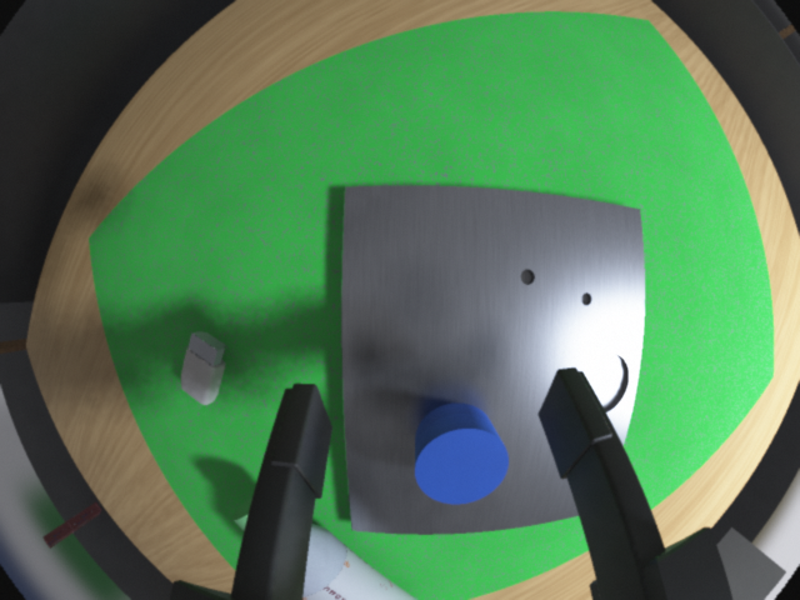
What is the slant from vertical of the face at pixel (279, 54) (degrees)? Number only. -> 90
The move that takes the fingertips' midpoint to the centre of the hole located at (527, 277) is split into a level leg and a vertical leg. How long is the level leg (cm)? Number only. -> 7
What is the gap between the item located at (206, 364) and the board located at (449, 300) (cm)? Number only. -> 7
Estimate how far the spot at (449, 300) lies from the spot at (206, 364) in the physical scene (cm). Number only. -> 14
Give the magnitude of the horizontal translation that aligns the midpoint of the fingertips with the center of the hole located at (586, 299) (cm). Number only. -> 9
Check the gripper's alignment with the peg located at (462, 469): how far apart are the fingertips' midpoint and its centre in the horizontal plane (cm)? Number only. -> 4
